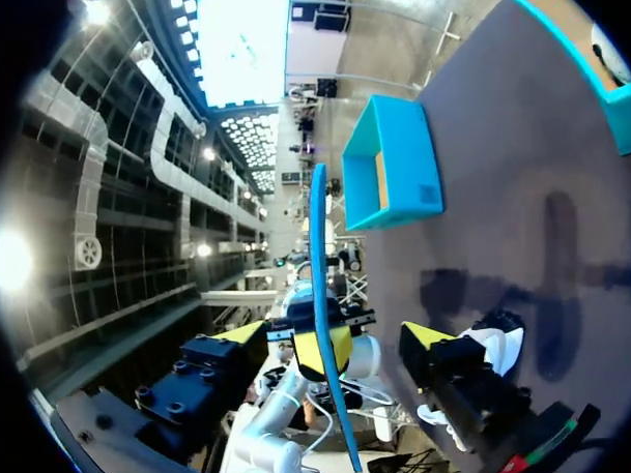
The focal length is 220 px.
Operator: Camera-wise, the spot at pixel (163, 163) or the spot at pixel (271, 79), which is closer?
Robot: the spot at pixel (271, 79)
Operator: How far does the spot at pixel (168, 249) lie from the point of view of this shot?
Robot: It's roughly 5.0 meters from the lens.
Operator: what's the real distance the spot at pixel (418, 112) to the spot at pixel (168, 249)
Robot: Roughly 6.3 meters in a straight line.
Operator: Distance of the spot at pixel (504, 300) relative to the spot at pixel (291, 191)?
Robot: Roughly 7.3 meters.
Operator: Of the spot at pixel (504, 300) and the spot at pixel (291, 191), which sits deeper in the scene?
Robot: It's the spot at pixel (291, 191).
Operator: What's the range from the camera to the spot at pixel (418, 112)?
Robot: 0.4 meters or so.
